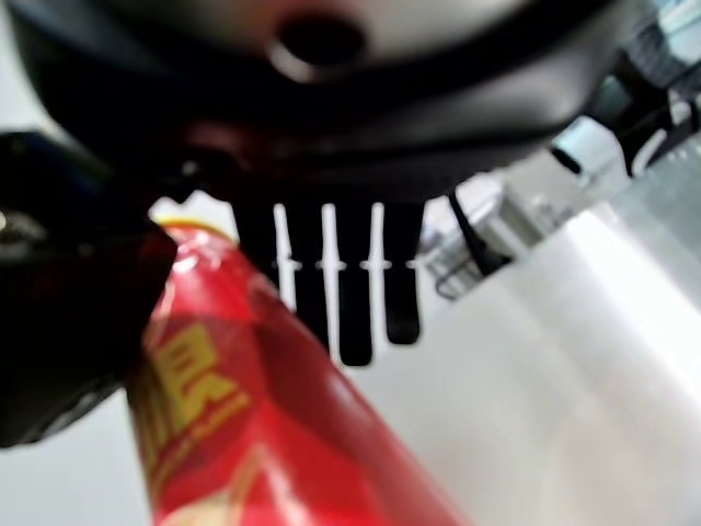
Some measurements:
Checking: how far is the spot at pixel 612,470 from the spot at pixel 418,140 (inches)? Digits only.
10.3

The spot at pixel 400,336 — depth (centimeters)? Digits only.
12.4

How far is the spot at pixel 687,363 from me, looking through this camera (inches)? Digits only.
8.8

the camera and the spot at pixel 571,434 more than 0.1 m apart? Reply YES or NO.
YES

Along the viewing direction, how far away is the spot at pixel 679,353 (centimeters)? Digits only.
23.2

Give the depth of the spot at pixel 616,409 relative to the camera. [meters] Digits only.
0.233

